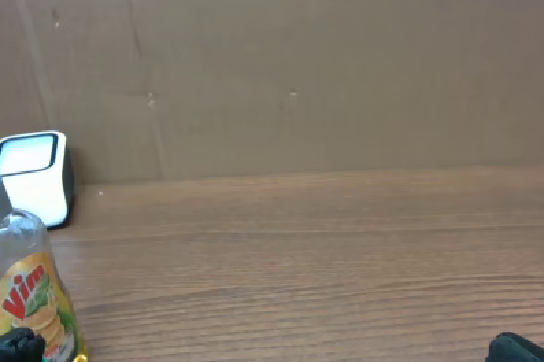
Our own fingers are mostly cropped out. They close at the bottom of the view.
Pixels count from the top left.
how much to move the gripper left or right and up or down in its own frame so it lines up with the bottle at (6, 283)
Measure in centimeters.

16.0 cm left, then 8.8 cm down

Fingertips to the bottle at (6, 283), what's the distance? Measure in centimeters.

About 23.2 cm

